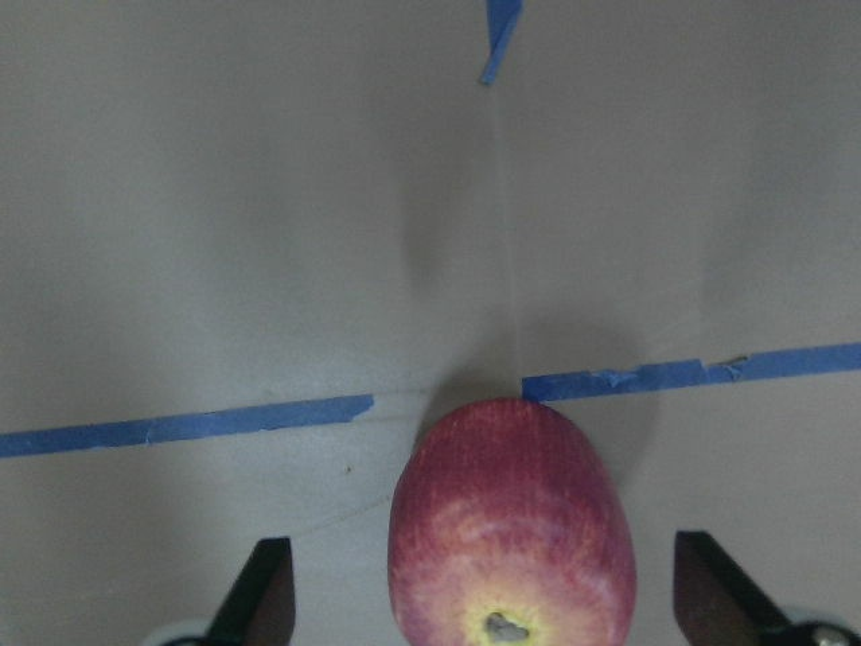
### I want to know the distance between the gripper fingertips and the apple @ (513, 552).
9 mm, roughly.

